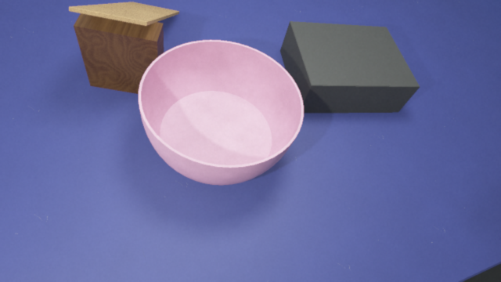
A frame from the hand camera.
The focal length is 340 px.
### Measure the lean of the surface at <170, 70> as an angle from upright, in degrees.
About 9°

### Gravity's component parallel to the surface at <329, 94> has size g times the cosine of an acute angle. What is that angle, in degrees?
About 0°

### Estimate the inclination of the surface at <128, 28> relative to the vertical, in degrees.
About 90°

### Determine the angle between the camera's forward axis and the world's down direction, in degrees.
About 36°

